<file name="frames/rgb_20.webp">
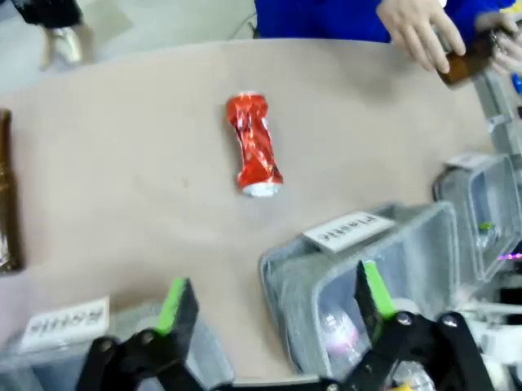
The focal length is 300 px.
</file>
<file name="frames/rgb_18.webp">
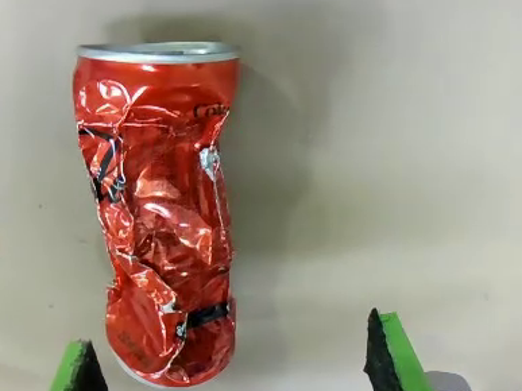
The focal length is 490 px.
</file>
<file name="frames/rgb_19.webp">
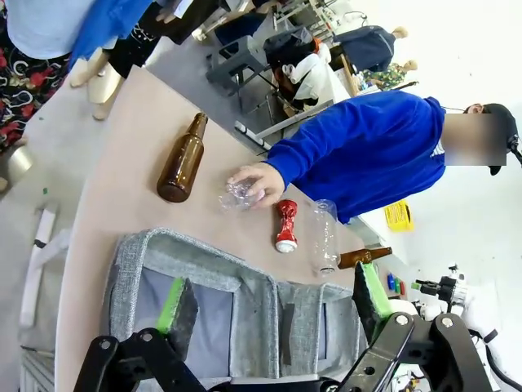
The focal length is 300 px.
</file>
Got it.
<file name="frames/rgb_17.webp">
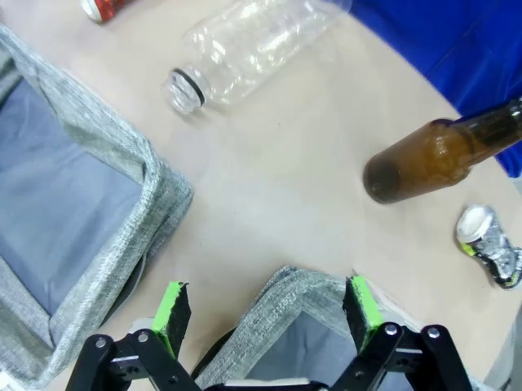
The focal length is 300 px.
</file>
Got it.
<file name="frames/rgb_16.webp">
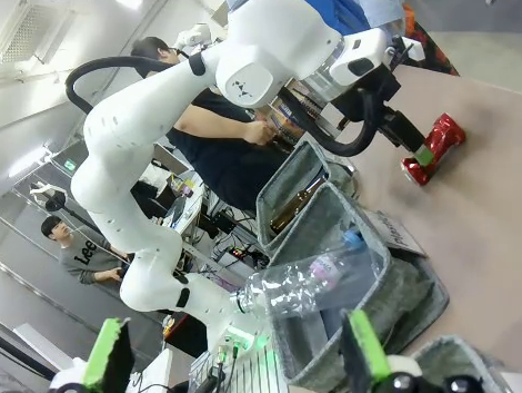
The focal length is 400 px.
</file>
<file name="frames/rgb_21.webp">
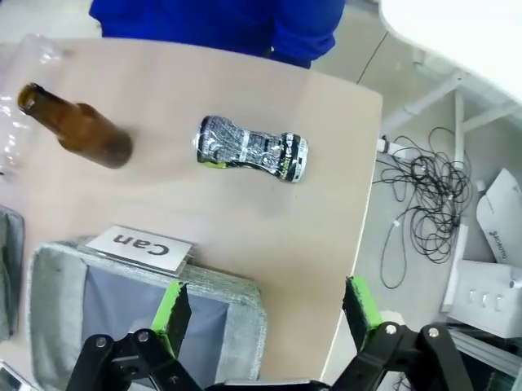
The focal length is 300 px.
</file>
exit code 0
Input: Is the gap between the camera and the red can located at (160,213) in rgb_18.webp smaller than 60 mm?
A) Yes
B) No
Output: B
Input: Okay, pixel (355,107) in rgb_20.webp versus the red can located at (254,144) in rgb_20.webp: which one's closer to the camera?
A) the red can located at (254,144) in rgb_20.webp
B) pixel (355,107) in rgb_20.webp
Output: A
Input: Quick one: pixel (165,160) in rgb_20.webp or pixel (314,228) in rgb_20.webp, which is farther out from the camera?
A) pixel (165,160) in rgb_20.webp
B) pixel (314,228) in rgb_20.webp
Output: B
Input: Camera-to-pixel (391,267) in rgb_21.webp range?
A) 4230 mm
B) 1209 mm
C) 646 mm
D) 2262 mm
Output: B
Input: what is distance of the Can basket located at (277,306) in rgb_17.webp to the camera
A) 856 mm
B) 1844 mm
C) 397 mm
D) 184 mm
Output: D
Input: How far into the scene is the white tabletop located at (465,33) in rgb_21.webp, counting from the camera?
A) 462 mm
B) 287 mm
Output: A
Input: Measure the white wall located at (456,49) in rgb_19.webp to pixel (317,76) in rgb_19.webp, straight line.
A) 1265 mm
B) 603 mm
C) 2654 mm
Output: C
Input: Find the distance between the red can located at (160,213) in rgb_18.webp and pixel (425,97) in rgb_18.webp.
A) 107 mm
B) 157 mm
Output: A
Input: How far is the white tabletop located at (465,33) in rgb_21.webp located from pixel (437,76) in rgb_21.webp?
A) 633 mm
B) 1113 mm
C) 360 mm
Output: B
